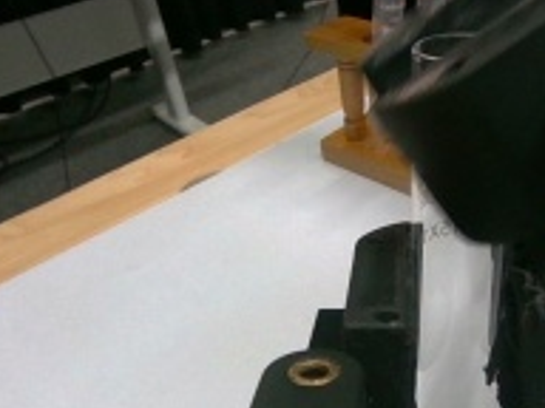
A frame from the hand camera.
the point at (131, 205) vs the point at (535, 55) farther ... the point at (131, 205)
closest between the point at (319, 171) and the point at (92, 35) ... the point at (319, 171)
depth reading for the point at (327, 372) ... 7.2 centimetres
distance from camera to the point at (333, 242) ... 34.0 centimetres
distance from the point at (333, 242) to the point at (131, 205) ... 16.6 centimetres
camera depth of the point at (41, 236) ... 43.2 centimetres
